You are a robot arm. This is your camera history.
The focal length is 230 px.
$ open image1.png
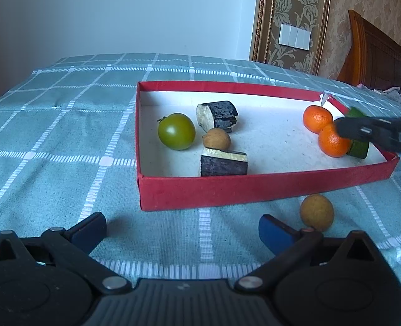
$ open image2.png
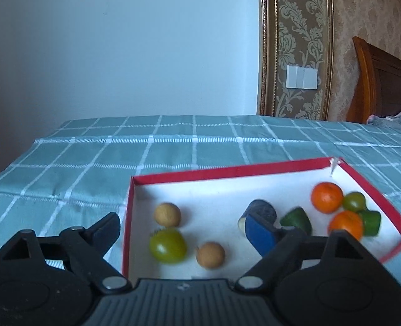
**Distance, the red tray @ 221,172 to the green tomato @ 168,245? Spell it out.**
thirteen centimetres

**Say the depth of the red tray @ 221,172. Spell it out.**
twenty-nine centimetres

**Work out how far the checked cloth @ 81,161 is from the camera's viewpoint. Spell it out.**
thirty-seven centimetres

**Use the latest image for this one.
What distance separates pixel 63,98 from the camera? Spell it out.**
sixty-six centimetres

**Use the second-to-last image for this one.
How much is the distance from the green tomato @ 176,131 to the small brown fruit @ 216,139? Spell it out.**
four centimetres

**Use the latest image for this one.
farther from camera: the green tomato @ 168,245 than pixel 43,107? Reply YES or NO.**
NO

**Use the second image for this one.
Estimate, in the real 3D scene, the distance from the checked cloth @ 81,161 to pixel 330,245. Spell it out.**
thirty-nine centimetres

